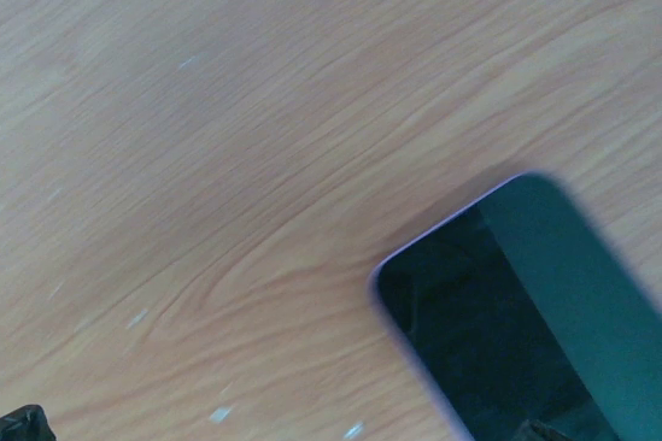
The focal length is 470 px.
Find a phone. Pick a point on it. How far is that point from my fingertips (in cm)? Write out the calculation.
Where the fingertips would meet: pixel (283, 433), depth: about 9.6 cm
Phone: pixel (523, 322), depth: about 15.3 cm
Forward = object depth - fingertip depth = 15.3 - 9.6 = 5.7 cm
Right of the fingertips: about 8.0 cm
Down from the fingertips: about -1.6 cm
Straight-line distance = sqrt(forward^2 + right^2 + down^2) = sqrt(5.7^2 + 8.0^2 + (-1.6)^2) = 10.0 cm
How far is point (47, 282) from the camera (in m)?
0.189
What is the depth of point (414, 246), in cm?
16.2
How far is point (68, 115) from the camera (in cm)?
19.5
